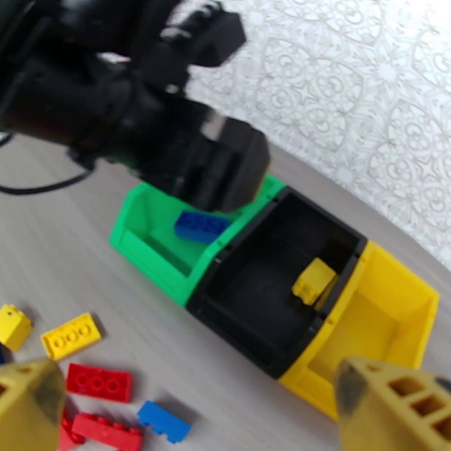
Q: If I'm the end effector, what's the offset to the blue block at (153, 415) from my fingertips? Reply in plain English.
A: In gripper coordinates, the offset from the fingertips to the blue block at (153, 415) is 1.8 in left, 6.8 in down and 3.0 in forward.
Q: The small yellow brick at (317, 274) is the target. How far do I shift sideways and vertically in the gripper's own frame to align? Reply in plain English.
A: The in-plane displacement from the gripper axis to the small yellow brick at (317, 274) amounts to 5.1 in right and 4.6 in down.
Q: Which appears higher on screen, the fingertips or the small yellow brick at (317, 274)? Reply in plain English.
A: The small yellow brick at (317, 274) is higher in the 2D image.
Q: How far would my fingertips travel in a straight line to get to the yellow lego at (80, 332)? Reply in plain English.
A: From the fingertips, the distance to the yellow lego at (80, 332) comes to 10.2 in.
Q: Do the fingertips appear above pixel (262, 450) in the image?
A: Yes.
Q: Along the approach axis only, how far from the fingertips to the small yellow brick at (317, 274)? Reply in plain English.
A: The remaining forward travel before the fingers are even with the small yellow brick at (317, 274) is 8.6 in.
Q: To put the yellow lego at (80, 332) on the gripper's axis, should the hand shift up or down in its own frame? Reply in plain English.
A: For pointing at the yellow lego at (80, 332), the required vertical shift in the gripper frame is down.
